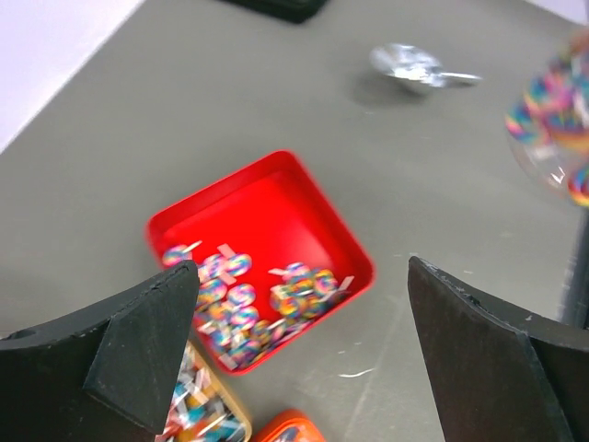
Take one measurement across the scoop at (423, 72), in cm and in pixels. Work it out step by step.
Actual span ≈ 5.8 cm
Edge pixels: (414, 92), (431, 55)
Span in the image = √((431 - 414)² + (92 - 55)²) = 41 px
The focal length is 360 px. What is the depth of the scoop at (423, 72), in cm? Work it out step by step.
Depth = focal length · actual span / span in the image = 360 · 5.8 / 41 = 50.9 cm
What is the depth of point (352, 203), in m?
0.460
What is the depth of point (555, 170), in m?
0.180
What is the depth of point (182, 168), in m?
0.452
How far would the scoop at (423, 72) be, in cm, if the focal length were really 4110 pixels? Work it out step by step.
Depth = focal length · actual span / span in the image = 4110 · 5.8 / 41 = 581.4 cm
